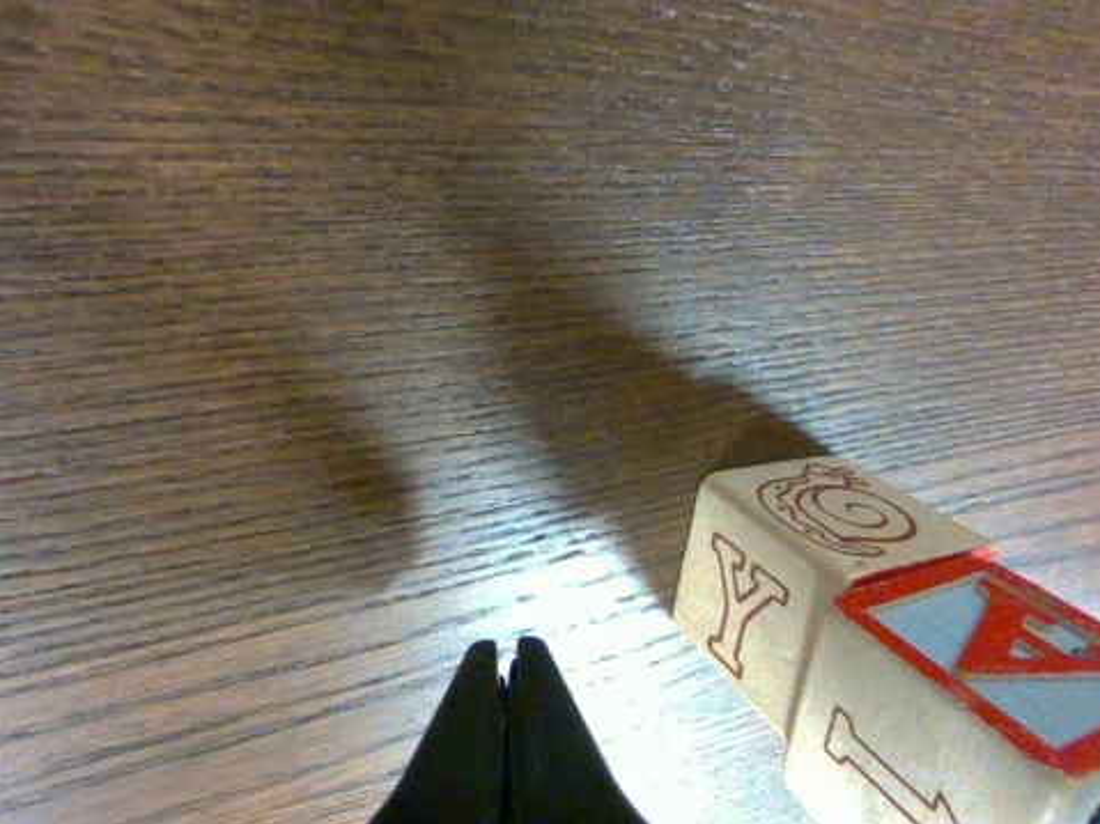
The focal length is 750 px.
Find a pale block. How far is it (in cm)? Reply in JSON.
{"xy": [804, 526], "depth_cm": 10.6}
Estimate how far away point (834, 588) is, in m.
0.096
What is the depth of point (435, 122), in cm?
8.3
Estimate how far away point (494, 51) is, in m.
0.082
